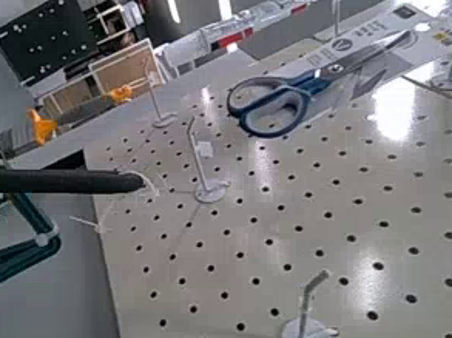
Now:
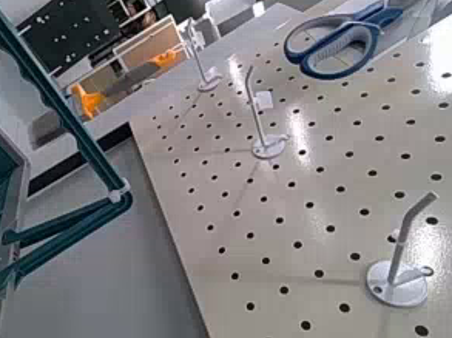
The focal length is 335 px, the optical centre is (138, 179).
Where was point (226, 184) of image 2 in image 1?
[166, 226]
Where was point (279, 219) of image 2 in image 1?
[211, 267]
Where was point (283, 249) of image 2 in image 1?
[210, 298]
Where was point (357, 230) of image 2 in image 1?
[279, 285]
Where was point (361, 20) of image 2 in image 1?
[295, 86]
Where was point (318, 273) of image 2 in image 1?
[240, 327]
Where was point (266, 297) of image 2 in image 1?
out of view
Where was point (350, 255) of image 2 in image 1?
[270, 310]
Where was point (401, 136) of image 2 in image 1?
[327, 195]
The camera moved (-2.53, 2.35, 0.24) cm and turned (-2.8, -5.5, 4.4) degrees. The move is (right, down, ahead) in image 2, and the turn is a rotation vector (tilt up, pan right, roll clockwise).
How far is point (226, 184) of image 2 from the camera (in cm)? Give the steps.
In image 1: (166, 226)
Lens distortion: small
Without the rotation = (166, 226) rotated by (2.8, 5.5, -4.4) degrees = (201, 206)
Shift in x = 201 - 226 = -25 px
Pixels from centre = 201 - 138 = 63 px
Depth = (focal length * move right - pixels from centre * move ahead) / shift = (335 * (-2.53) - 63 * 0.24) / (-25) = (-847.55 - 15.12) / (-25) = -862.67 / (-25) = 34.5 cm
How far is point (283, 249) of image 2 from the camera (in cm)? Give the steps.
In image 1: (210, 298)
Lens distortion: small
Without the rotation = (210, 298) rotated by (2.8, 5.5, -4.4) degrees = (252, 276)
Shift in x = 252 - 283 = -31 px
Pixels from centre = 252 - 138 = 114 px
Depth = (focal length * move right - pixels from centre * move ahead) / shift = (335 * (-2.53) - 114 * 0.24) / (-31) = (-847.55 - 27.36) / (-31) = -874.91 / (-31) = 28.2 cm
